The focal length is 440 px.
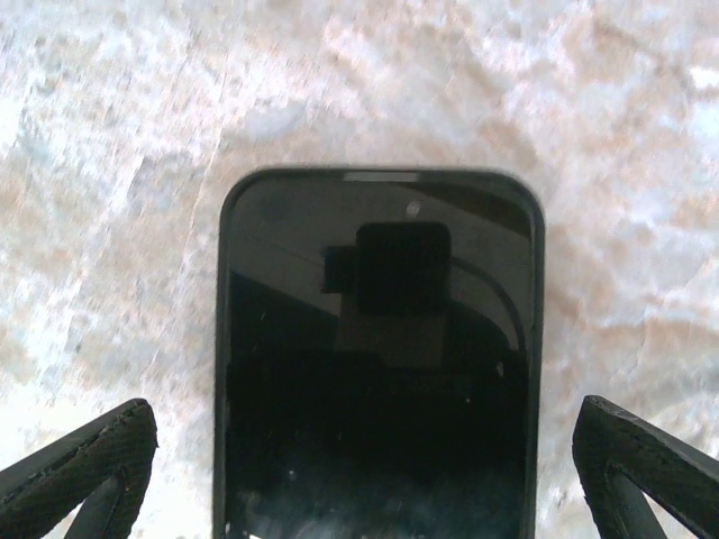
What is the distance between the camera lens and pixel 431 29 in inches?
4.38

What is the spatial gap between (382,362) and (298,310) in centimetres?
2.3

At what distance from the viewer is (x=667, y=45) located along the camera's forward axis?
10.9cm

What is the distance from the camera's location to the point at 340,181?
0.338ft

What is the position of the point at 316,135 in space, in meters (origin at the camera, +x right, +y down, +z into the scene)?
(-0.011, -0.035, 0.112)

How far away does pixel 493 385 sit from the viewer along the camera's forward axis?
4.11 inches

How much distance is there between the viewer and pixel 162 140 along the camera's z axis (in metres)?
0.113

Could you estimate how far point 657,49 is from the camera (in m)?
0.109

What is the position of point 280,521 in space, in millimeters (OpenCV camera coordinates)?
(-19, 60, 105)

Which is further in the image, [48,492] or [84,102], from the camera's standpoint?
[84,102]

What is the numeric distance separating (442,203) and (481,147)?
2.0 cm

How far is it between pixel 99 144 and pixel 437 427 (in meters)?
0.112

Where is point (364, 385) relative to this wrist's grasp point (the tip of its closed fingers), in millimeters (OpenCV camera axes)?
(0, -6, 10)

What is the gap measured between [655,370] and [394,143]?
0.086 meters

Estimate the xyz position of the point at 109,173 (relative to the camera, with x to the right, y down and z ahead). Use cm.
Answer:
(-6.5, -2.6, 11.4)

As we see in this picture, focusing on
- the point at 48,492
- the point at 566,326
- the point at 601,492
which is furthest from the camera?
the point at 566,326

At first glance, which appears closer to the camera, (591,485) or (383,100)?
(591,485)

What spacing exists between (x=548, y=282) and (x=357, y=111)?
2.53 inches

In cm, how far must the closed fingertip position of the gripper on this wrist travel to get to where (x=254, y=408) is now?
2.8

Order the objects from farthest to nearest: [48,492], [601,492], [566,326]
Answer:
[566,326]
[601,492]
[48,492]

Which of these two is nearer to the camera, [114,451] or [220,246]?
[114,451]

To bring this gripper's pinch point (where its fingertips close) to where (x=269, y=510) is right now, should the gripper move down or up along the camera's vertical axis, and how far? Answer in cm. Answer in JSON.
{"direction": "down", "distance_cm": 2.5}

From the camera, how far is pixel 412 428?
0.345ft

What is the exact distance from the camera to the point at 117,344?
11.3cm

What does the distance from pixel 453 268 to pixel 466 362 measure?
22 millimetres

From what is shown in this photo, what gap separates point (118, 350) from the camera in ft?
0.372

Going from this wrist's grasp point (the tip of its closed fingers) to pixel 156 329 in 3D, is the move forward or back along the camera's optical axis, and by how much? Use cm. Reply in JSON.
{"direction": "forward", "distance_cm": 1.7}
